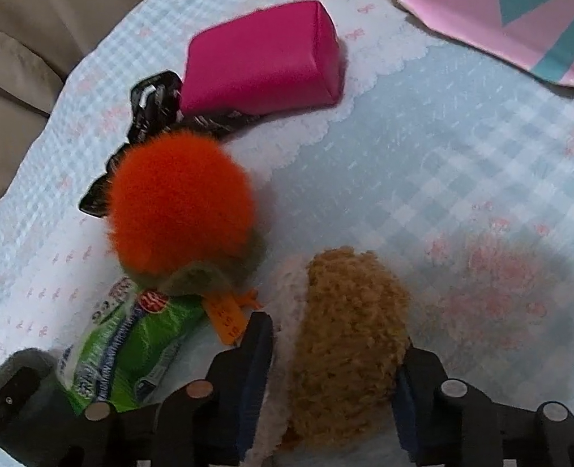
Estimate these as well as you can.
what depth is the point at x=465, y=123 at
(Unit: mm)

140 mm

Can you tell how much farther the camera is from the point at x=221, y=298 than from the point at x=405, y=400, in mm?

70 mm

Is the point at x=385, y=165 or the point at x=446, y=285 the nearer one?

the point at x=446, y=285

